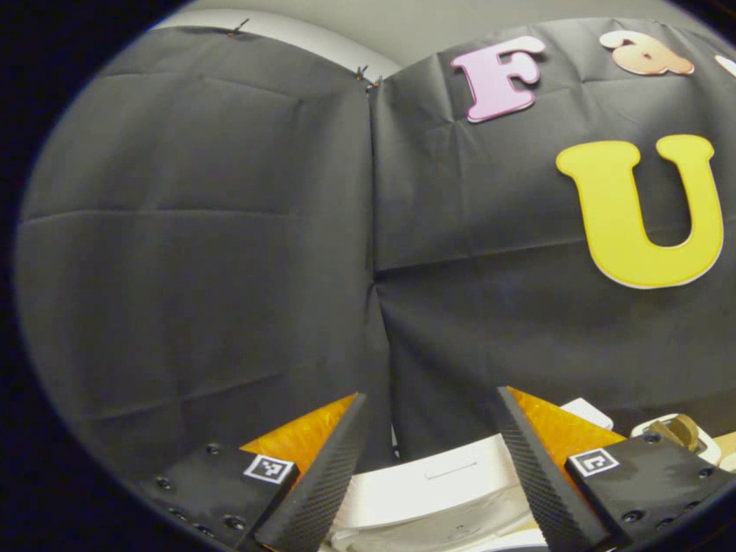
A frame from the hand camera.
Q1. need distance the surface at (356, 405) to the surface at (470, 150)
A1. ~696 millimeters.

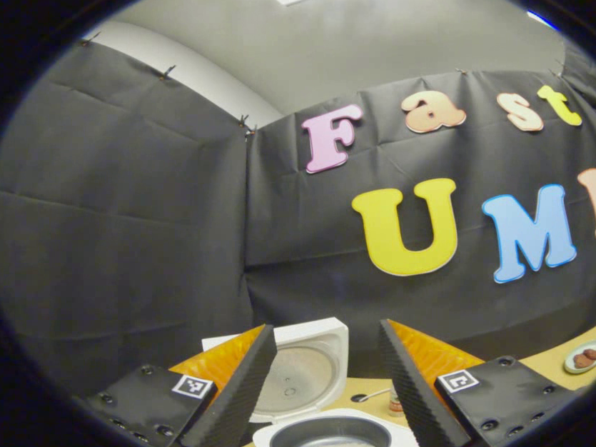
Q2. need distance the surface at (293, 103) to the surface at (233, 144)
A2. ~2014 millimeters.

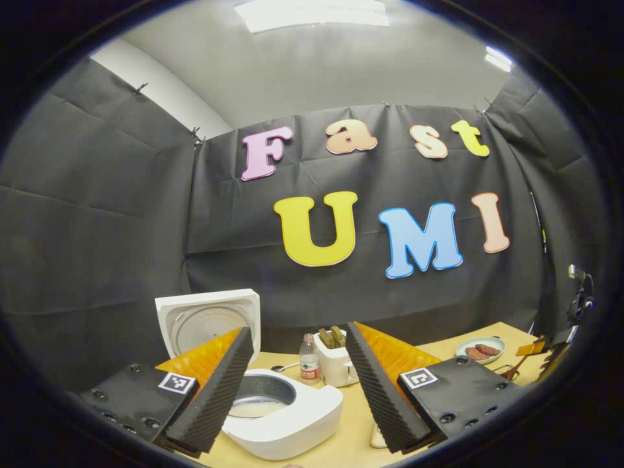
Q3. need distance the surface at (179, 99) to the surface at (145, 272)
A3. ~2295 millimeters.

